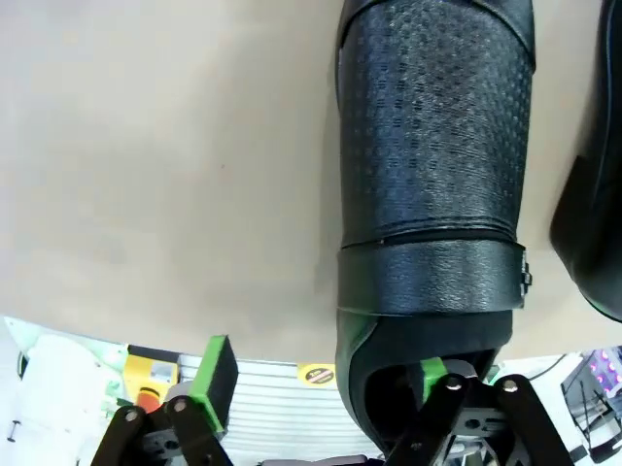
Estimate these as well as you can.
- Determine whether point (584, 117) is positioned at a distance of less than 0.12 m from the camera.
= no
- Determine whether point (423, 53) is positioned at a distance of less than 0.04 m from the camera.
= no
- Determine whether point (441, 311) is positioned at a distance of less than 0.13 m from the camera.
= yes
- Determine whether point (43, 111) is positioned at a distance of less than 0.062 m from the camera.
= no
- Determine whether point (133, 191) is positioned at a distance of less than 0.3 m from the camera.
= yes
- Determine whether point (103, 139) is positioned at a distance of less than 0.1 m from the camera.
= no
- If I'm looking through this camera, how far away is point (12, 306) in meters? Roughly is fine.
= 0.21
